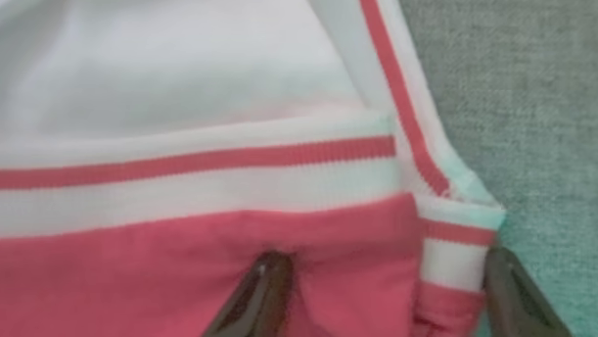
<question>the depth at the spot at pixel (103, 92)?</question>
<answer>4 inches</answer>
<question>the depth at the spot at pixel (590, 73)?</question>
<answer>4 inches</answer>
<question>the depth at the spot at pixel (309, 147)?</question>
<answer>4 inches</answer>
<question>the depth at the spot at pixel (345, 266)?</question>
<answer>4 inches</answer>
